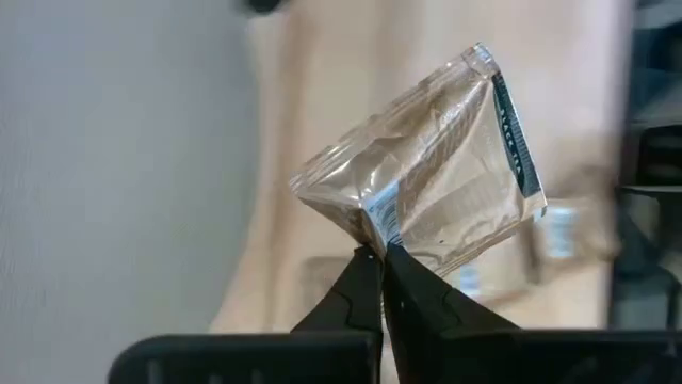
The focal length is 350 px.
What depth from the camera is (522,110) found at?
8.26 inches

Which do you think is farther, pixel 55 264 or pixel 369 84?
pixel 369 84

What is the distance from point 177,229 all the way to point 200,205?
1.4 cm

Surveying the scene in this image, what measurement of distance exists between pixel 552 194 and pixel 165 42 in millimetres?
230

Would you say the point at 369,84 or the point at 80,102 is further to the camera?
the point at 369,84

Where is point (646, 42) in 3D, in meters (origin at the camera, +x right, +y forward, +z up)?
(0.216, 0.245, 0.110)

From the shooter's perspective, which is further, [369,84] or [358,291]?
[369,84]

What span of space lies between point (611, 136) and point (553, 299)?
0.390ft

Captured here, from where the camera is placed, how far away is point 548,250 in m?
0.217

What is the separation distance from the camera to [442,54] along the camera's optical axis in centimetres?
19.1

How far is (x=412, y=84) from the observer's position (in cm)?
18.5

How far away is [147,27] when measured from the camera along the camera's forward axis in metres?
0.143

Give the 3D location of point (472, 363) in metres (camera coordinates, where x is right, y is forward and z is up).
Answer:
(0.017, 0.045, -0.022)

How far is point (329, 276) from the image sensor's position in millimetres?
170

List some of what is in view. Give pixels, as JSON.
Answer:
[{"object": "pale beige tea sachet", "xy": [437, 175]}]

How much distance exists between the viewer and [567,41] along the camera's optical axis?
221mm

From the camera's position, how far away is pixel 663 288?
250 millimetres

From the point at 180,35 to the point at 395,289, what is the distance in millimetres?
139
